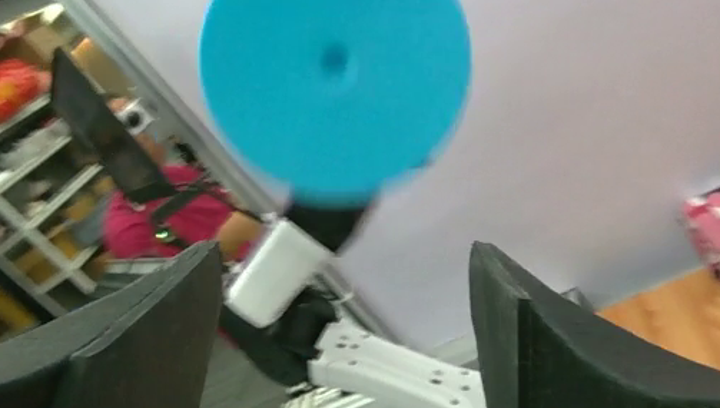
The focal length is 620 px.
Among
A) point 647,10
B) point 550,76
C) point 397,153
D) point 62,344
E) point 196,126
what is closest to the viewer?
point 62,344

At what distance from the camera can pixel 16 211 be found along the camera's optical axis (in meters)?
4.08

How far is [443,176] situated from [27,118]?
423.7 cm

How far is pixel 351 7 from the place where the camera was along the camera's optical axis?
0.524 feet

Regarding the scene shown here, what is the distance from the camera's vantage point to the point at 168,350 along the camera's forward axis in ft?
0.36

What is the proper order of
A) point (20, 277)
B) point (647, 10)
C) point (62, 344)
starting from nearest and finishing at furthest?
point (62, 344), point (647, 10), point (20, 277)

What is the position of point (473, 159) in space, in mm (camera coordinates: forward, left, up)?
(811, -150, 59)

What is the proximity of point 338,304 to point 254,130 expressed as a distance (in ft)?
2.55

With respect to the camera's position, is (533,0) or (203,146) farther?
(203,146)

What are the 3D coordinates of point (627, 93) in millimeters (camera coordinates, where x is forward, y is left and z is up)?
(729, -323, 133)

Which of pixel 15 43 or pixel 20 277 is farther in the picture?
pixel 15 43

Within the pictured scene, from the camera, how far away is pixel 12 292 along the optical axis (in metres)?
4.02

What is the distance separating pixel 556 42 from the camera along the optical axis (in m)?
0.71

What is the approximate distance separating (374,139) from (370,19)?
0.105 ft

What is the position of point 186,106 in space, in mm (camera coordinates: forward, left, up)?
(842, 237, 134)

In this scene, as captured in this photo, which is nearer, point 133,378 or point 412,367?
point 133,378

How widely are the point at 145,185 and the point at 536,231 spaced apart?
20.52 inches

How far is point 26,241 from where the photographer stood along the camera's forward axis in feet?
13.33

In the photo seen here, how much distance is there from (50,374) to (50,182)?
4.72 m

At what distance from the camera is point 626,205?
808 millimetres

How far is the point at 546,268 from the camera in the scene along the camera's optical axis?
883mm

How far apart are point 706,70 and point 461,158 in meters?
0.31

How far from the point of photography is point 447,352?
96.4 centimetres
